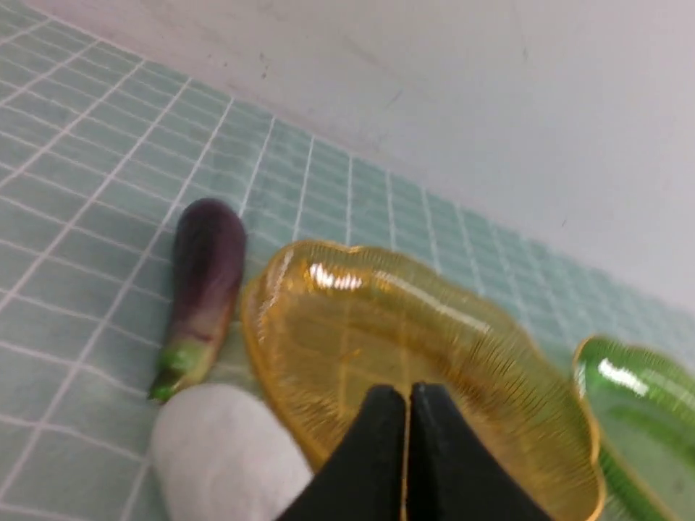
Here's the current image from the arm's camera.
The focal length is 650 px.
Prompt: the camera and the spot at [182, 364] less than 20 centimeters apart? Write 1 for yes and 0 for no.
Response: 0

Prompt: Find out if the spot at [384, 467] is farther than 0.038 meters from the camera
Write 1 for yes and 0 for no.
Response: 1

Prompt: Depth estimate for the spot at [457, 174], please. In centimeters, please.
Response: 78.4

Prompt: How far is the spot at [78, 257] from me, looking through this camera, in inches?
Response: 15.9

